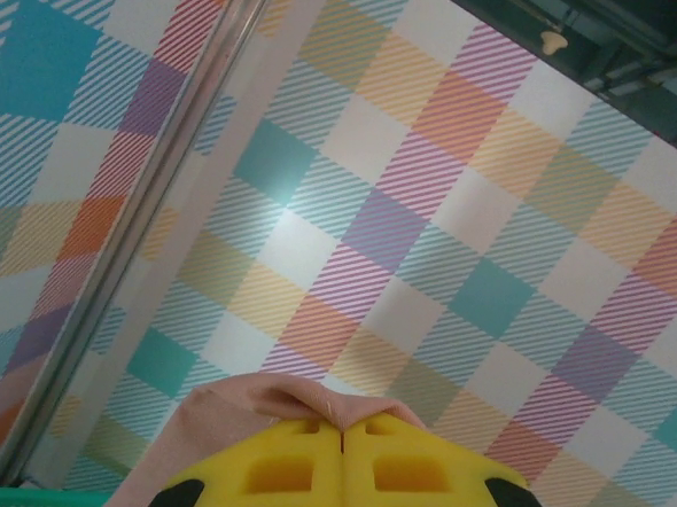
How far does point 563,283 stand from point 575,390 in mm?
159

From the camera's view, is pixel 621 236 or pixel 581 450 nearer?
pixel 621 236

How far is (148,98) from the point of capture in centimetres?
51.1

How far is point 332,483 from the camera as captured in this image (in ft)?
0.202

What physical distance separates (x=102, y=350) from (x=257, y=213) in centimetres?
32.6

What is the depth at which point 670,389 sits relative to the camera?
0.617m

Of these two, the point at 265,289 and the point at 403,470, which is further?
the point at 265,289

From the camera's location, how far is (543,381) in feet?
2.069

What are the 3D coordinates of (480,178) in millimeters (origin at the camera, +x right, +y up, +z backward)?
(184, 97, -584)

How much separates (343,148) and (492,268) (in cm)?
25.6

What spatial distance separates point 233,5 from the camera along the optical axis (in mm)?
550

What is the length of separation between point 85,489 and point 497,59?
89.8cm

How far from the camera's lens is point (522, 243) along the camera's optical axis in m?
0.596

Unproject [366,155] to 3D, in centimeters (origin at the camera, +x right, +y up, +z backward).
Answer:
(3.7, 12.8, -59.0)

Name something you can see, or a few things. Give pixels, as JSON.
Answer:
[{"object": "pink cloth", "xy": [265, 404]}]

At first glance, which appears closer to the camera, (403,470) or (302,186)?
(403,470)

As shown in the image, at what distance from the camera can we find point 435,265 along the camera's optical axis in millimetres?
611

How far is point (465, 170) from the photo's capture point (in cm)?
58.3
